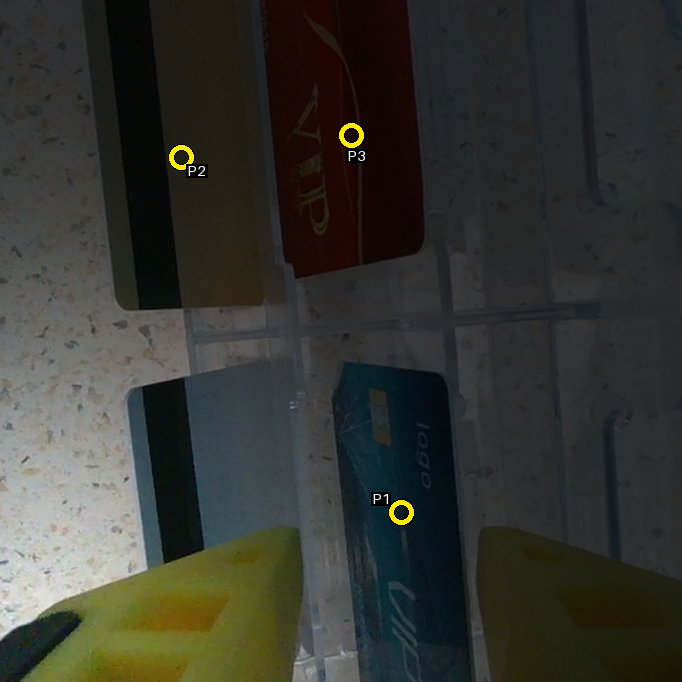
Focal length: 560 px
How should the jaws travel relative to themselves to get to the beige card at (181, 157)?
0.045 metres left / 0.056 metres up / 0.058 metres forward
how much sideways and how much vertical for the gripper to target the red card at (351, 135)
0.007 metres left / 0.062 metres up
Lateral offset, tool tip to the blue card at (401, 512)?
0.002 metres right
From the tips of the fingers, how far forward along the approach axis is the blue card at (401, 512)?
0.012 metres
